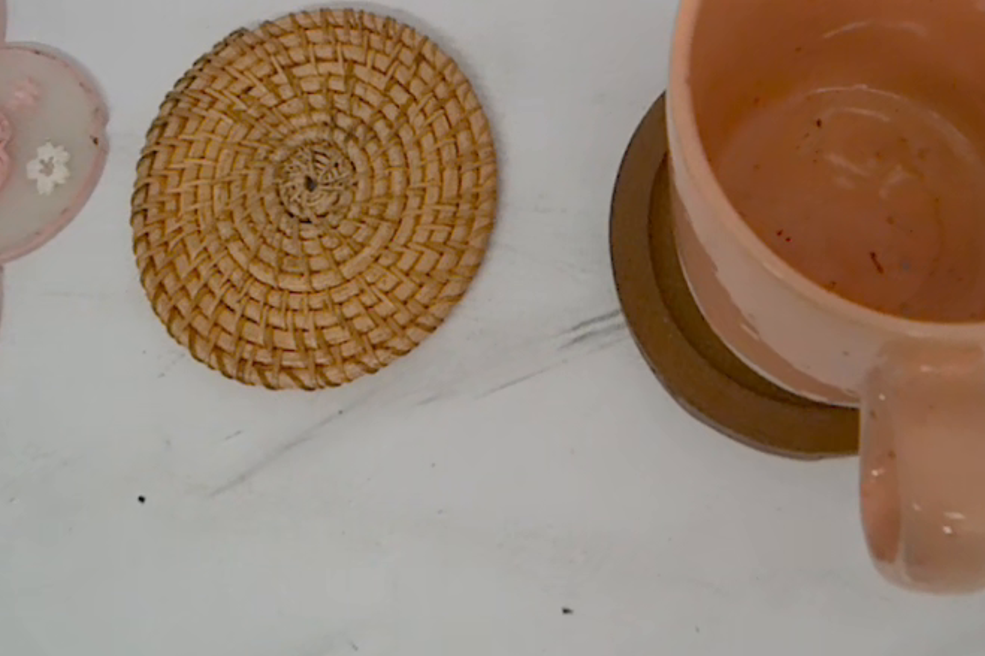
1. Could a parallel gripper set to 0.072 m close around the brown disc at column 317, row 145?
Nope
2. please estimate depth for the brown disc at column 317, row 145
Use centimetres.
The camera is 29.0 cm from the brown disc at column 317, row 145.
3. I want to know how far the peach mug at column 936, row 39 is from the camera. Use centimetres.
I'd estimate 23.0 cm.
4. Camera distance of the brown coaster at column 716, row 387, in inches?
Around 10.0 in.
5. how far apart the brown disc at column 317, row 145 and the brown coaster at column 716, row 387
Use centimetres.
About 13.1 cm apart.
